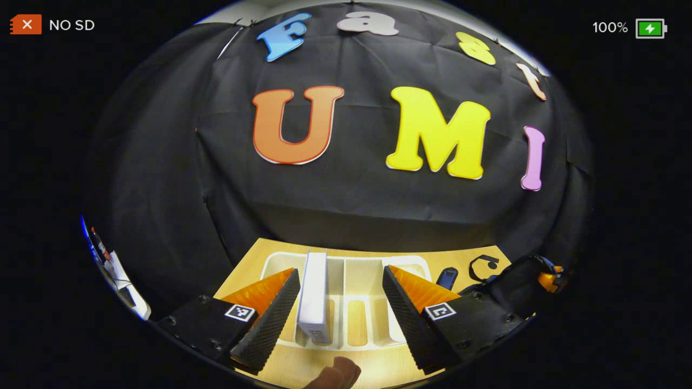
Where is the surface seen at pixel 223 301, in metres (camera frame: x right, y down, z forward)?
(-0.077, 0.075, 0.067)

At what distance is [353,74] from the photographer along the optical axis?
1.322 ft

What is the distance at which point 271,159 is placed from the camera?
0.506 m

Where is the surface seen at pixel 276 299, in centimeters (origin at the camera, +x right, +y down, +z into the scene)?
(-4.6, 7.8, 8.9)

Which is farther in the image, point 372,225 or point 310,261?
point 372,225

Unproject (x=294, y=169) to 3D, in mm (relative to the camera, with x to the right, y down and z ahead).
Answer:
(-158, -97, 515)

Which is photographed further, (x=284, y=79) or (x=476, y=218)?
(x=476, y=218)

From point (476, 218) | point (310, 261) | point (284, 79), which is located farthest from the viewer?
point (476, 218)

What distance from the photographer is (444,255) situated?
0.569 metres

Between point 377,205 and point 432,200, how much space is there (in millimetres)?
184

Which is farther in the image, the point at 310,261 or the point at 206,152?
the point at 206,152

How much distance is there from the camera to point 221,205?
0.579 m

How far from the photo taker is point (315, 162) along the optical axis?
504 mm

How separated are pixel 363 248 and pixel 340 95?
593mm

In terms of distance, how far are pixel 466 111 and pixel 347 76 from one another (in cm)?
39.9

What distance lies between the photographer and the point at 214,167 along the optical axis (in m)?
0.515

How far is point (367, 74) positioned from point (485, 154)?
1.579 feet

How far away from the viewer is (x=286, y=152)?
1.634 feet

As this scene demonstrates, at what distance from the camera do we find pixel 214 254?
0.579m

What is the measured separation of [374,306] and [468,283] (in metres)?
0.360

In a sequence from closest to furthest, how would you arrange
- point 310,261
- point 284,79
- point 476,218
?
1. point 310,261
2. point 284,79
3. point 476,218

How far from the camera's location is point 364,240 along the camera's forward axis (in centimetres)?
58.7

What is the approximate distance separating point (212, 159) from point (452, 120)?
851 millimetres
